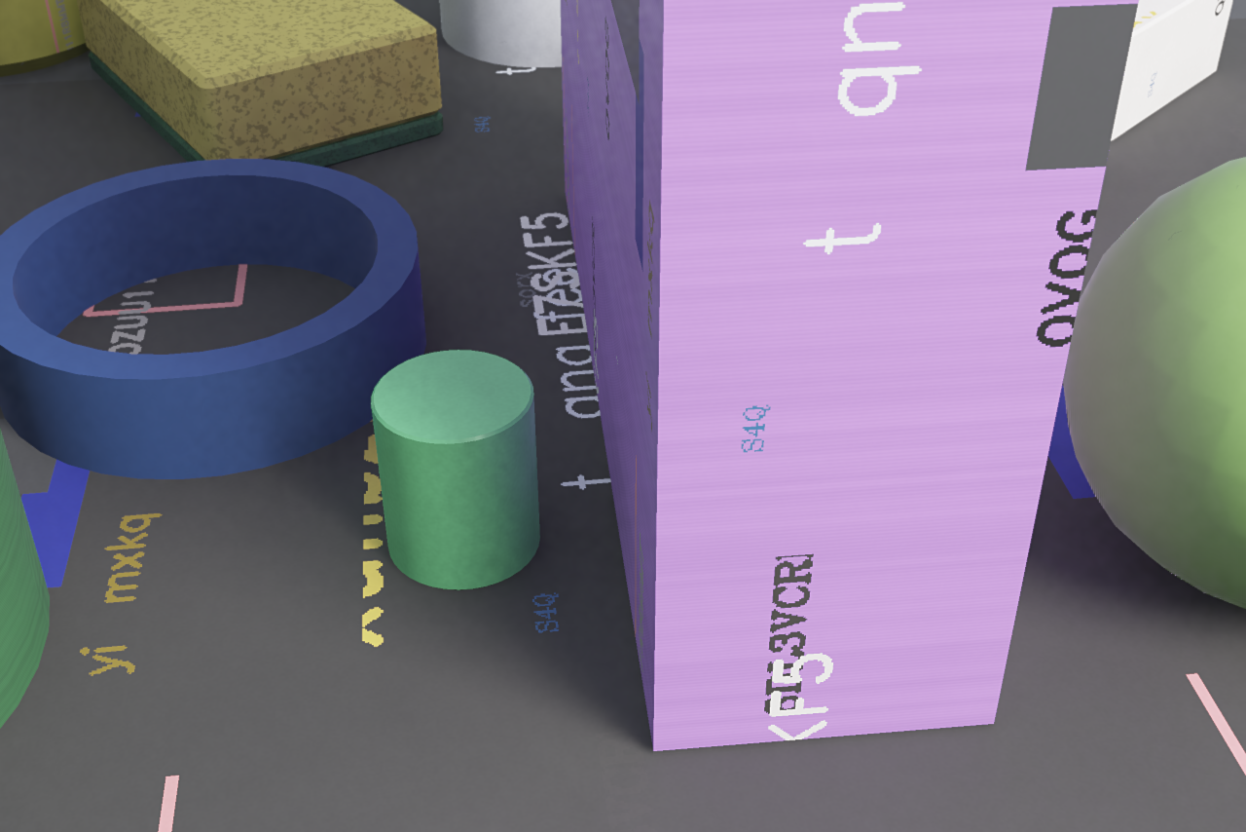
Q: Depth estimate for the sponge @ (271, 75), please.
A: 391 mm
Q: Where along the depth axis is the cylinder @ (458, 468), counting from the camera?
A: 261 mm
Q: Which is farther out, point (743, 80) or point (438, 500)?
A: point (438, 500)
